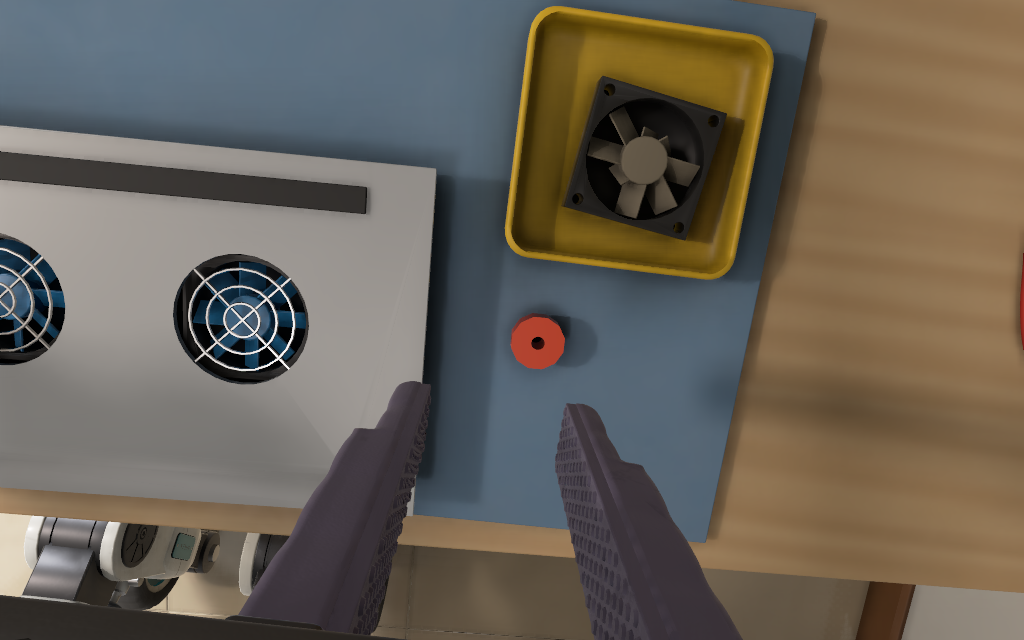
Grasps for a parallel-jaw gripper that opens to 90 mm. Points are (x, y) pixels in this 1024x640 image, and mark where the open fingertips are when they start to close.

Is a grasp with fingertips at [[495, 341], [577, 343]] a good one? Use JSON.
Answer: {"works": true}

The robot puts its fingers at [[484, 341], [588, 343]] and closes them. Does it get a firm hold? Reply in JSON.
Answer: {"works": true}

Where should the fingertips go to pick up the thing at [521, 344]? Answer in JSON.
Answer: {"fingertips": [[492, 351], [581, 323]]}

